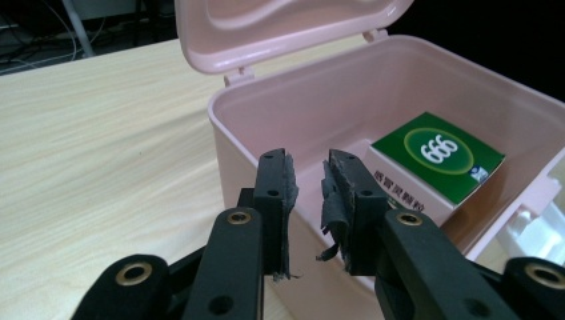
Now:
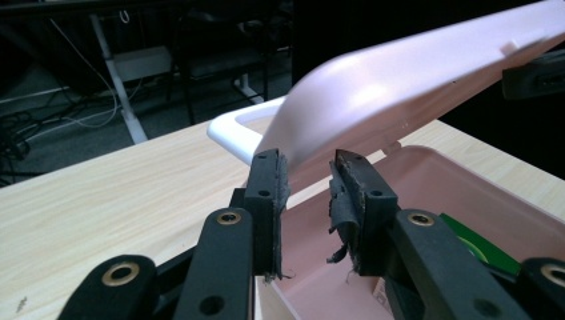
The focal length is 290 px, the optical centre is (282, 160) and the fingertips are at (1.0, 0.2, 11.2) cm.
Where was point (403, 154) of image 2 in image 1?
[388, 45]
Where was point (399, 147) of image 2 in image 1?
[384, 36]
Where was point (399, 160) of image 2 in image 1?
[383, 52]
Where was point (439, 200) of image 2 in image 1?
[424, 100]
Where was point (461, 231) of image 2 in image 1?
[448, 126]
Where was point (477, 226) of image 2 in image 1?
[465, 123]
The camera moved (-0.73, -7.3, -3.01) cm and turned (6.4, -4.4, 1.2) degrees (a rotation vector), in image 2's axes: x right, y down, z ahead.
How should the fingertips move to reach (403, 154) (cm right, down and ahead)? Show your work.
Match in image 1: (388, 45)
Lens distortion: small
Corrected for the turn = (388, 45) rotated by (-6.4, 4.4, -1.2) degrees = (407, 76)
Parallax in y = 76 - 154 = -78 px
Pixels from centre = 76 - 160 = -84 px
Depth = (focal length · move down - pixels from centre · move ahead) / parallax = (290 · (-7.3) - (-84) · (-3.01)) / (-78) = (-2117 - 252.84) / (-78) = -2369.84 / (-78) = 30.4 cm
Right of the camera = (x - centre x) · depth / focal length = (403 - 282) · 30.4 / 290 = 12.7 cm
Down from the camera = (y - centre y) · depth / focal length = (154 - 160) · 30.4 / 290 = -0.6 cm
From the fingertips = (right, down, depth) - fingertips = (12.7, -0.6, 30.4) - (1.0, 0.2, 11.2) = (11.7, -0.8, 19.2) cm
Between the fingers? no
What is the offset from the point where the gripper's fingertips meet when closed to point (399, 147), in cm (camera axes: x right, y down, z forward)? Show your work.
Match in image 1: (384, 36)
Lens distortion: small
Corrected for the turn = (384, 36) rotated by (-6.4, 4.4, -1.2) degrees = (403, 67)
Parallax in y = 67 - 147 = -80 px
Pixels from centre = 67 - 160 = -93 px
Depth = (focal length · move down - pixels from centre · move ahead) / parallax = (290 · (-7.3) - (-93) · (-3.01)) / (-80) = (-2117 - 279.93) / (-80) = -2396.93 / (-80) = 30.0 cm
Right of the camera = (x - centre x) · depth / focal length = (399 - 282) · 30.0 / 290 = 12.1 cm
Down from the camera = (y - centre y) · depth / focal length = (147 - 160) · 30.0 / 290 = -1.3 cm
From the fingertips = (right, down, depth) - fingertips = (12.1, -1.3, 30.0) - (1.0, 0.2, 11.2) = (11.1, -1.5, 18.8) cm
Between the fingers? no
